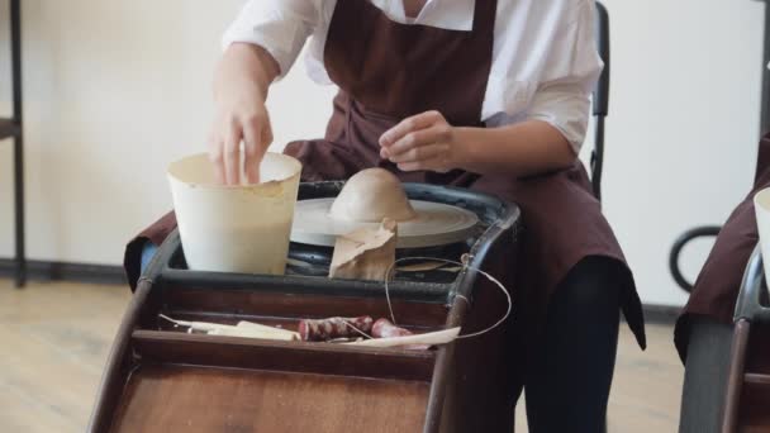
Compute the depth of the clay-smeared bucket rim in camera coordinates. 264 cm
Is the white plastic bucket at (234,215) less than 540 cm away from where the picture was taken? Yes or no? yes
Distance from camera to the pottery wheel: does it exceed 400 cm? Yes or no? no
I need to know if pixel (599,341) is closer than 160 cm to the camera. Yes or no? no
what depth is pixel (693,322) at 256 cm
